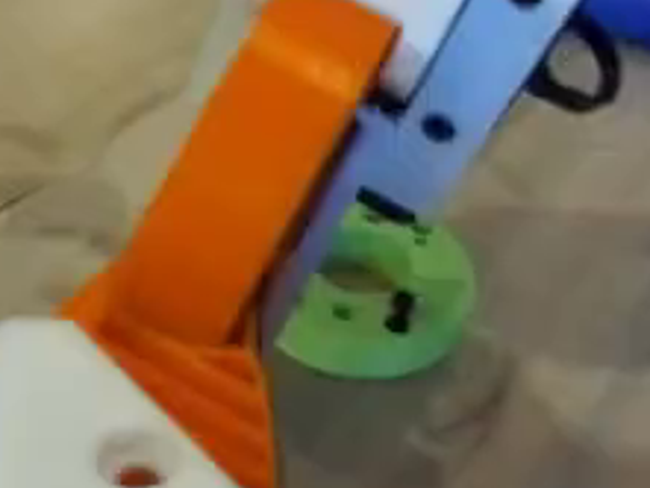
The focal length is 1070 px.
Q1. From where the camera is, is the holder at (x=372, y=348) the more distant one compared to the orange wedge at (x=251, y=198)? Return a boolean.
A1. True

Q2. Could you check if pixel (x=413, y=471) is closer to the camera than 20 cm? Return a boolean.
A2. False

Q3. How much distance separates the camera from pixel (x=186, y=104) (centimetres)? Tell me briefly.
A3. Looks like 50.9 cm.

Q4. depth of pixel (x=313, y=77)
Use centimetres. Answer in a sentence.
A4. It's 14.4 cm away.

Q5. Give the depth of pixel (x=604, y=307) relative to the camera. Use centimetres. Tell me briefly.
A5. Roughly 43.7 cm.

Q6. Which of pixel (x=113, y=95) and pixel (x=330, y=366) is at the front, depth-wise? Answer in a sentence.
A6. The closer one is pixel (x=330, y=366).

